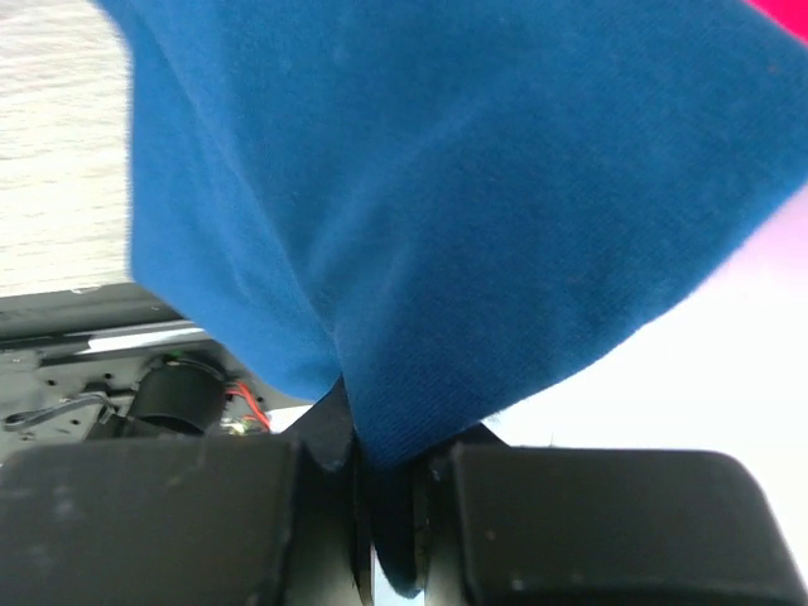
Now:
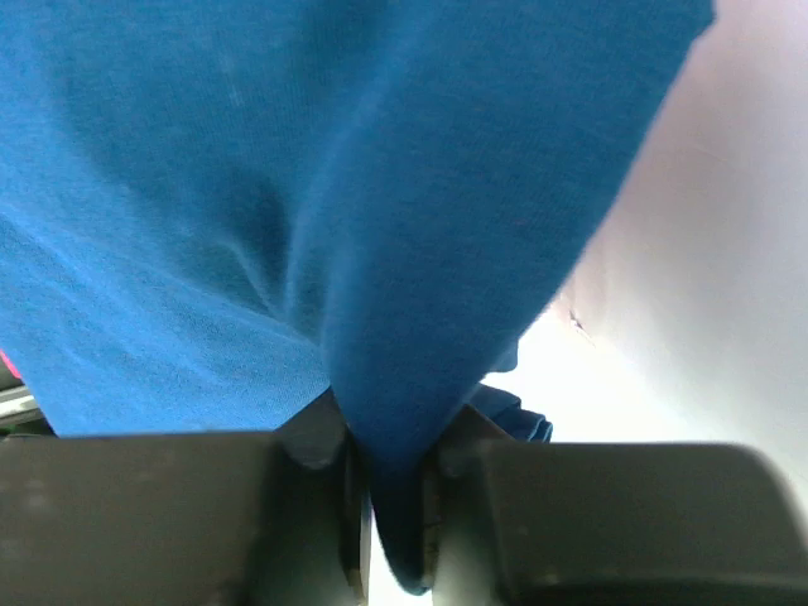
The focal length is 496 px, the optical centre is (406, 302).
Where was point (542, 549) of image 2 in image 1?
on the gripper
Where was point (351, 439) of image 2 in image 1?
on the gripper
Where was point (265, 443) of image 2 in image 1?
on the gripper
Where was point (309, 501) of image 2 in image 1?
on the gripper
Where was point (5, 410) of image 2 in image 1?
[167, 335]
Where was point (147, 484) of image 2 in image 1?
on the gripper
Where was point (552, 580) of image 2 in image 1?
on the gripper
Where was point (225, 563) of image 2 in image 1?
on the gripper
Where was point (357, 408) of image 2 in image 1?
on the gripper
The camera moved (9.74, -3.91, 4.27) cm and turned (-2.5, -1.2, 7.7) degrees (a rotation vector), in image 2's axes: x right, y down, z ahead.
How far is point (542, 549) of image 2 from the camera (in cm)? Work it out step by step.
In image 1: it moves with the camera, so can't triangulate
Depth by eye ≈ 3.1 cm
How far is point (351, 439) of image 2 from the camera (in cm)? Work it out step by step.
In image 1: it moves with the camera, so can't triangulate
Depth by eye ≈ 8.4 cm
